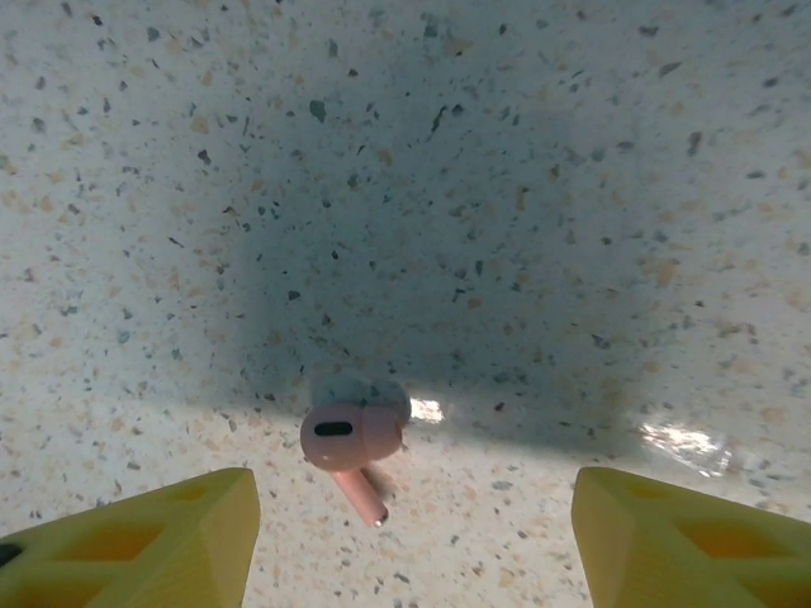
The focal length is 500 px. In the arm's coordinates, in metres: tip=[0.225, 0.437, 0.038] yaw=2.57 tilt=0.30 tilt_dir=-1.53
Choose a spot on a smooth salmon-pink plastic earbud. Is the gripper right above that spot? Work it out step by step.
Smooth salmon-pink plastic earbud: pixel (345, 436)
Spot straight below the gripper: (431, 438)
Error right in the picture ≈ -0.017 m
Error up in the picture ≈ 0.006 m
Picture right, in the arm's axes = (cos(yaw), sin(yaw)) = (cos(2.57), sin(2.57)) = (-0.841, 0.541)
Picture up, in the arm's axes = (-sin(yaw), cos(yaw)) = (-0.541, -0.841)
Move = error right × picture right + error up × picture up = -0.017 × (-0.841, 0.541) + 0.006 × (-0.541, -0.841) = (0.011, -0.014) m
Target = tip + move = (0.225, 0.437) + (0.011, -0.014) = (0.236, 0.423) m
Distance to move = √(0.011² + (-0.014)²) = 0.018 m
Lined up (within 0.02 m)? 0.018 < 0.02, so yes
